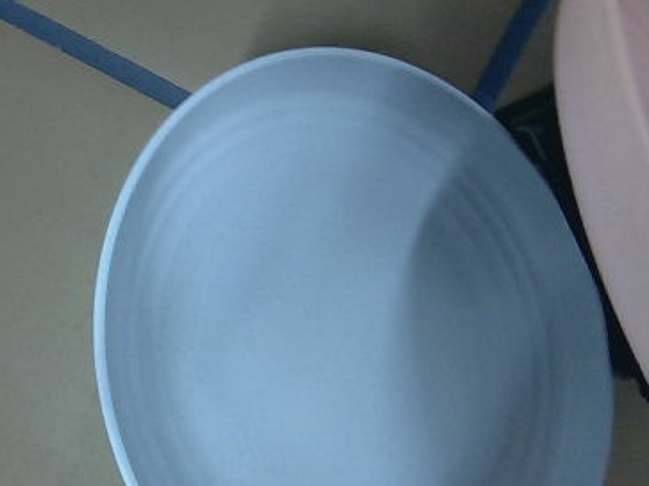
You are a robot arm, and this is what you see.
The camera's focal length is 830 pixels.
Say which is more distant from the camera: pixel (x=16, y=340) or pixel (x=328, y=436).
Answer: Pixel (x=16, y=340).
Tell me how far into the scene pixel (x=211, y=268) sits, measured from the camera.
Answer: 29.1 centimeters.
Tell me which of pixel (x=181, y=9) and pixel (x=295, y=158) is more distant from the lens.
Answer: Pixel (x=181, y=9).
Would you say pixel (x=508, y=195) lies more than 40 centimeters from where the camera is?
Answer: No.
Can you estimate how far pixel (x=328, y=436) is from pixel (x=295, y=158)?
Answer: 10.4 centimeters.
